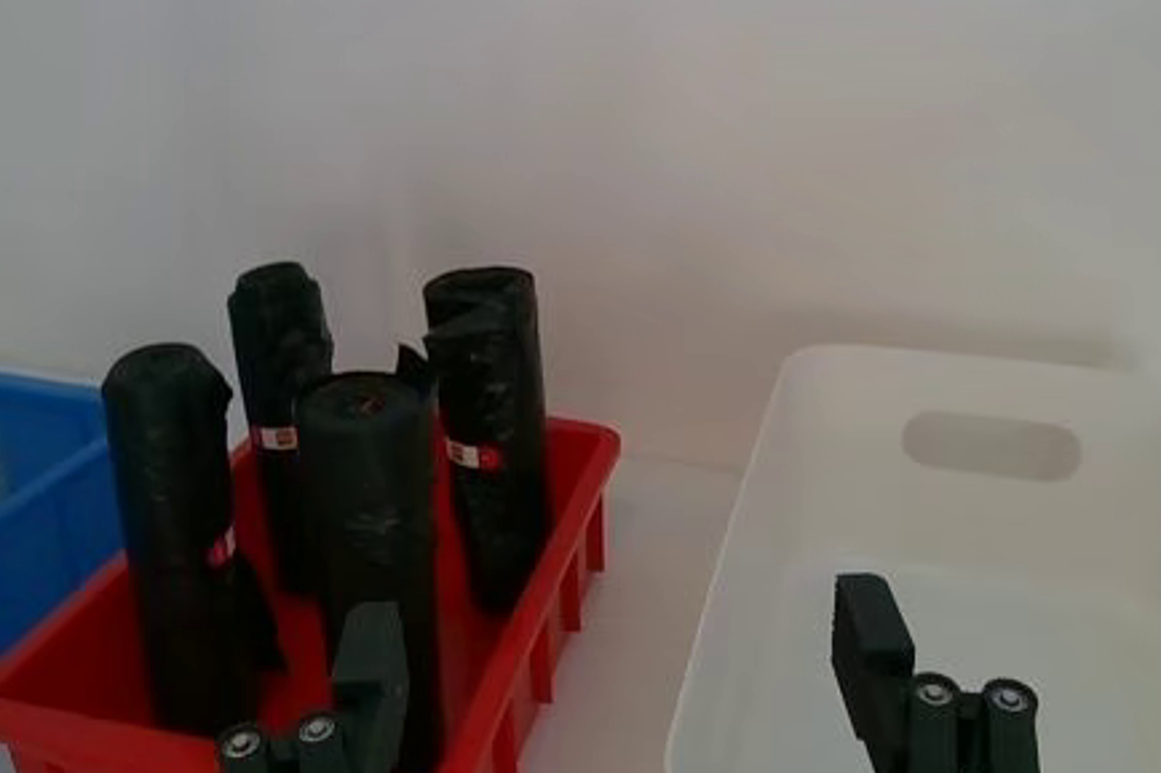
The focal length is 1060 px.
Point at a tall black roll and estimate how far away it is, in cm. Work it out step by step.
Position in the image: (365, 423)
Edges: (323, 568), (435, 563)
Apparent size = sqrt((435 - 323)^2 + (568 - 563)^2) = 112 px
Actual size: about 3.7 cm
Distance = focal length * actual size / apparent size = 1060 * 3.7 / 112 = 35.0 cm
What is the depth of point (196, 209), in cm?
65.4
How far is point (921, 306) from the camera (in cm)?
54.8
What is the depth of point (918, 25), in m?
0.50
